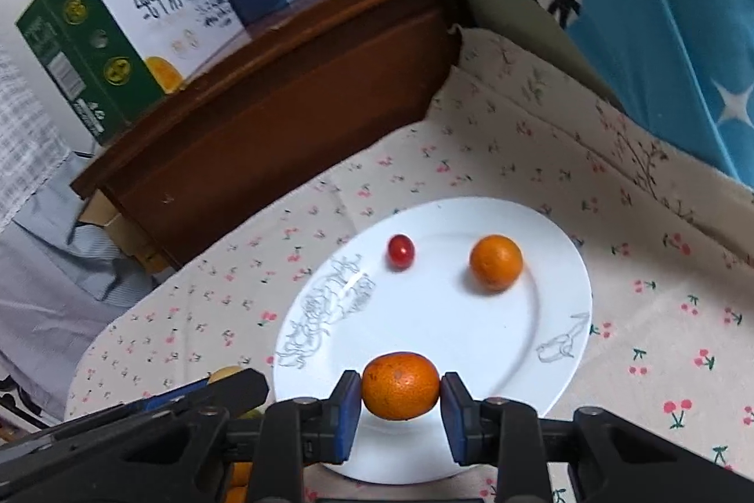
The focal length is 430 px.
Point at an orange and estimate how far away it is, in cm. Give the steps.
Location: (399, 383)
Edge pixels: (400, 352), (400, 420)
Size in the image = 420 − 352 = 68 px
Physical size ≈ 2.3 cm
Depth = focal length × physical size / size in the image = 430 × 2.3 / 68 = 14.5 cm
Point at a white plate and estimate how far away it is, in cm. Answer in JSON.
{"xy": [515, 344], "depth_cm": 22.7}
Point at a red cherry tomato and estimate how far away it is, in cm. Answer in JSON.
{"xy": [399, 247], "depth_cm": 29.6}
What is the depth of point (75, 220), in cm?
57.0
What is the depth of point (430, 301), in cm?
27.4
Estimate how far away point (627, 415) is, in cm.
17.7
